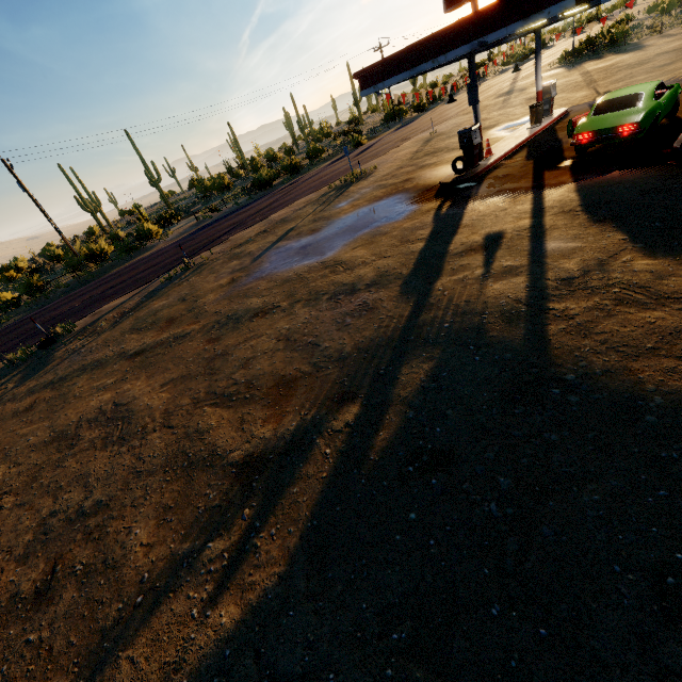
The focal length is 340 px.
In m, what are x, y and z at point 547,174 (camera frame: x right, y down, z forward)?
(6.87, -5.56, 11.37)

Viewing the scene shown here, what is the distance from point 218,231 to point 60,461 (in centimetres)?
1753

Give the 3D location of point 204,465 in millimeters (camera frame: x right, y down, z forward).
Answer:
(-2293, 2079, 5711)

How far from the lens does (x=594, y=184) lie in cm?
938

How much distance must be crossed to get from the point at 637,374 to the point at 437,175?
1436 cm

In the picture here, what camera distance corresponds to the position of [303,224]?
54.2 feet

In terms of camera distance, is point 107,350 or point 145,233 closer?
point 107,350

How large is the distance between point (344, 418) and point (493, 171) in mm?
13110

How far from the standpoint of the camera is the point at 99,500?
5816mm

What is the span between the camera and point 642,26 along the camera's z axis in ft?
123

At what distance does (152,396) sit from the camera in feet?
26.3

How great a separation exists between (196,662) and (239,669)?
518 millimetres

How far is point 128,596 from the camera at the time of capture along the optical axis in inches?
169

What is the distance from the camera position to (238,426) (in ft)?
20.4

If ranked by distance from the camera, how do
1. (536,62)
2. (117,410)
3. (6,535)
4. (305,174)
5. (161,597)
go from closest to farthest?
1. (161,597)
2. (6,535)
3. (117,410)
4. (536,62)
5. (305,174)

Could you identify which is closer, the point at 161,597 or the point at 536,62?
the point at 161,597

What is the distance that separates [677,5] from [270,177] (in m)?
54.0

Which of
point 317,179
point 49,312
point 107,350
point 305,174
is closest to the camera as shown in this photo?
point 107,350

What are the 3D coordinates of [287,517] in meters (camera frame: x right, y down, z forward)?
(-0.70, 2.30, 4.45)

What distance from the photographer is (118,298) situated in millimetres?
16328

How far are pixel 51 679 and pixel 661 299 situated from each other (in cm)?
942

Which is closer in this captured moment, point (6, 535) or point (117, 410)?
point (6, 535)

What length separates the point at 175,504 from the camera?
525cm
